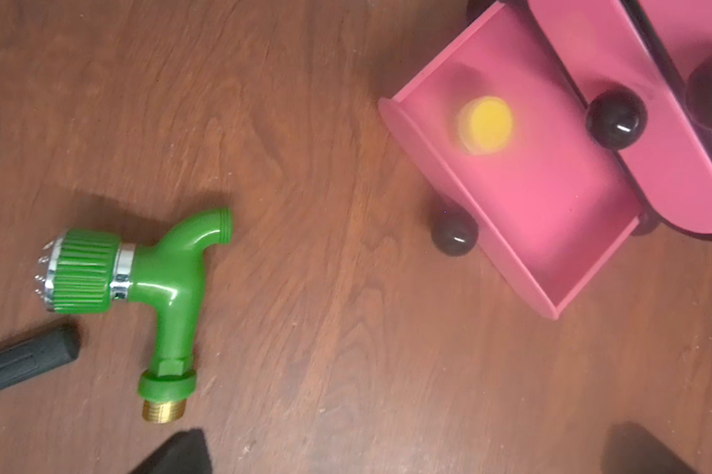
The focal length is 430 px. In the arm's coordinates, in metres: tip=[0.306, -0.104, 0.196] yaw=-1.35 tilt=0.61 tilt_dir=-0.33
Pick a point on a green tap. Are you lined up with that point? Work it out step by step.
Green tap: pixel (100, 270)
Spot straight below the gripper: (310, 293)
Gap right in the picture ≈ -0.102 m
Gap up in the picture ≈ 0.022 m
Picture right, in the arm's axes = (cos(yaw), sin(yaw)) = (cos(-1.35), sin(-1.35)) = (0.219, -0.976)
Picture up, in the arm's axes = (-sin(yaw), cos(yaw)) = (0.976, 0.219)
Move = gap right × picture right + gap up × picture up = -0.102 × (0.219, -0.976) + 0.022 × (0.976, 0.219) = (-0.001, 0.104) m
New position = tip + move = (0.306, -0.104) + (-0.001, 0.104) = (0.305, 0.000) m
Length of the move = √((-0.001)² + 0.104²) = 0.104 m
Lined up (within 0.02 m)? 0.104 ≥ 0.02, so no
